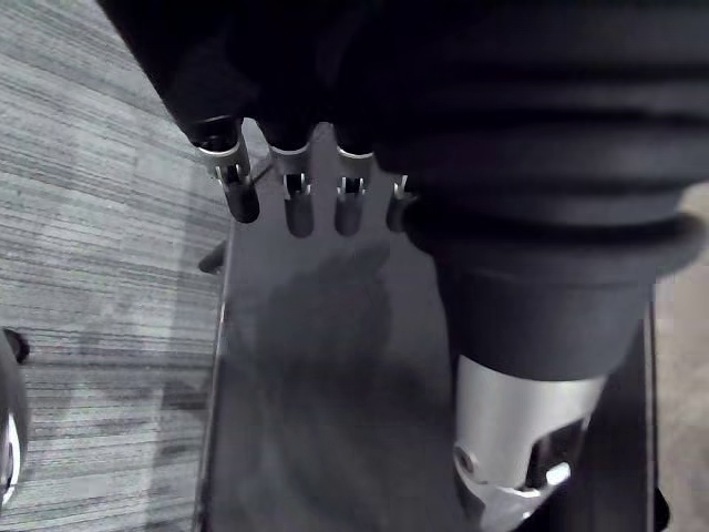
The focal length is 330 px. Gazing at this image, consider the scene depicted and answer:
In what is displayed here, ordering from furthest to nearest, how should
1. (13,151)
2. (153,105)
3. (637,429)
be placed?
(153,105) → (13,151) → (637,429)

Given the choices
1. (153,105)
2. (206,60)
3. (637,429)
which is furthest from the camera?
(153,105)

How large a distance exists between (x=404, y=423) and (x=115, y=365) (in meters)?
0.575

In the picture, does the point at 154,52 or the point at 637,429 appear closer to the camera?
the point at 154,52

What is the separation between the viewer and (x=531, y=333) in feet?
0.182

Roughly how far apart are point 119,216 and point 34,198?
0.344 feet

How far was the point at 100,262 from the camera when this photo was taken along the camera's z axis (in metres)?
0.539

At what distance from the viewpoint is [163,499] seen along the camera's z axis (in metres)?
0.577

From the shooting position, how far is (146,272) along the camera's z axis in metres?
0.581

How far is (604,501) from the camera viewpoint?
9.3cm

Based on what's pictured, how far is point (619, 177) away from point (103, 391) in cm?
68.9

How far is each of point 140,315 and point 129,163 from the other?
0.260 metres

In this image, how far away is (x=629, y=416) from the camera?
9.2 cm

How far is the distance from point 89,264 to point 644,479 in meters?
0.678

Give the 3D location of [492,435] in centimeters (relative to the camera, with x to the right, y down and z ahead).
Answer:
(2.8, 3.5, 7.4)

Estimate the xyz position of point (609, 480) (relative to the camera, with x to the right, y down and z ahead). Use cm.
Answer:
(6.8, 5.6, 9.3)

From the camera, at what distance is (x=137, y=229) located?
57.6 centimetres

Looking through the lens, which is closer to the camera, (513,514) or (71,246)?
(513,514)

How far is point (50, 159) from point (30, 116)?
0.213 ft

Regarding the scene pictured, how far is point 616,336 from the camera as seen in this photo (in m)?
0.054

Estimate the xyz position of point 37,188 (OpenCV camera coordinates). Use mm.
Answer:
(-488, -132, 496)

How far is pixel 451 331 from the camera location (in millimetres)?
70
